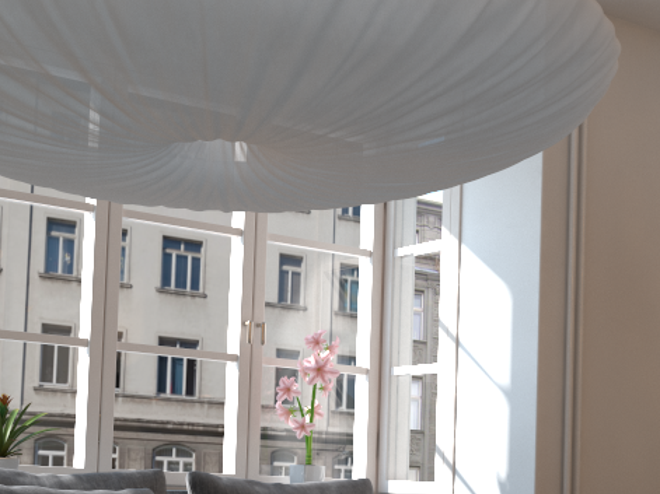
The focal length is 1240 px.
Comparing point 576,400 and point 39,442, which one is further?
point 39,442

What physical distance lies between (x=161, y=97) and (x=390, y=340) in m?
3.64

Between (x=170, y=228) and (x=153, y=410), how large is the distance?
26.6ft

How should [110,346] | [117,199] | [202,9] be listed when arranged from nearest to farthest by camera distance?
[202,9], [117,199], [110,346]

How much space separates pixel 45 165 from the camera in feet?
7.92

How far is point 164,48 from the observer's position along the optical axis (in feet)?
6.21

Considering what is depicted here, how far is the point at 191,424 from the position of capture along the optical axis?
2093 inches

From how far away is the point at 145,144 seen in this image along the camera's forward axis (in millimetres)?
2277

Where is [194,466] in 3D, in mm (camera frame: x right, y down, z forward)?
(-5849, 9469, 52744)

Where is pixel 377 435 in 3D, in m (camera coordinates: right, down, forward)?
(0.22, 0.84, 5.53)

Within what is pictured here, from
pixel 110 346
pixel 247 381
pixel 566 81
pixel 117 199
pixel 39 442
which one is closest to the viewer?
pixel 566 81

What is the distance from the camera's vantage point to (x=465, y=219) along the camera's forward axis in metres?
5.29

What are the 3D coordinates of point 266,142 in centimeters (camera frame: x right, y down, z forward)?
(-11, -18, 224)

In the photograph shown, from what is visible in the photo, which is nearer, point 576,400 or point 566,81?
point 566,81

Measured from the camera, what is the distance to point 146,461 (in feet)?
173

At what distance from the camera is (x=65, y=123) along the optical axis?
214 cm

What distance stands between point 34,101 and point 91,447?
282 centimetres

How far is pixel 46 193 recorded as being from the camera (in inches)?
2151

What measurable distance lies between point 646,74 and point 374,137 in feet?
11.4

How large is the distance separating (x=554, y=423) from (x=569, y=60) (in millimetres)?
2928

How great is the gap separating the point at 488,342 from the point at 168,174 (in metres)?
2.77

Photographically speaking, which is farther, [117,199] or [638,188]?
[638,188]

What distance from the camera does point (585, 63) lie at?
7.12 feet
